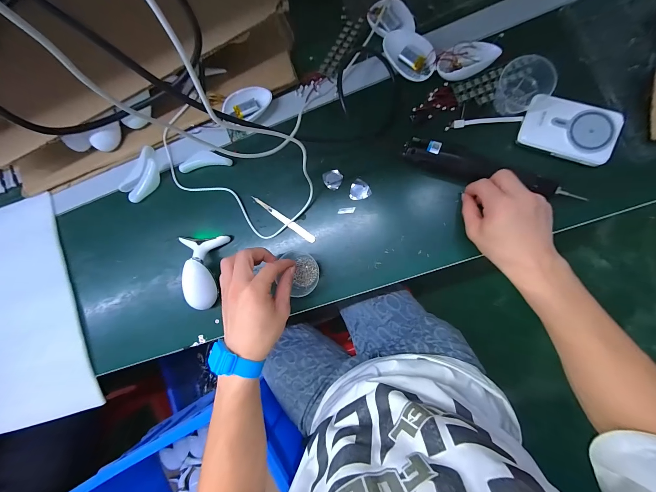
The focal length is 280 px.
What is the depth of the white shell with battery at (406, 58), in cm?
40.2
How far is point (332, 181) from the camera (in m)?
0.431
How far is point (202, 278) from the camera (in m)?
0.412
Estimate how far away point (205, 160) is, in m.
0.446
